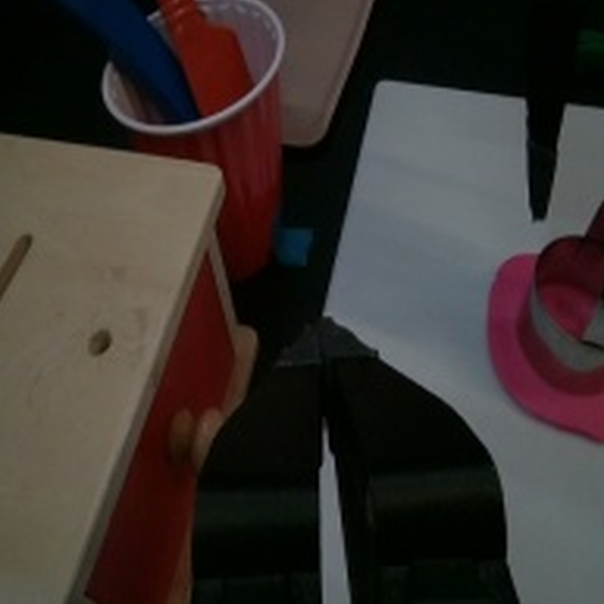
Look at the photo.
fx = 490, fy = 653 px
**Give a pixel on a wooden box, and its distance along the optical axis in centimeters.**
(x=35, y=336), 18 centimeters

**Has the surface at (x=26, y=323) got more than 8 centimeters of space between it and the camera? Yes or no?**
yes

